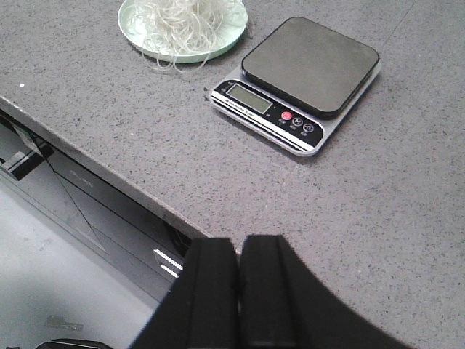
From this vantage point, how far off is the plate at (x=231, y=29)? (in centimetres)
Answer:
51.5
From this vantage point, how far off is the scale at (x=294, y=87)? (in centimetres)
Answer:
42.0
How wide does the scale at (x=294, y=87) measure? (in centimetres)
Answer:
14.2
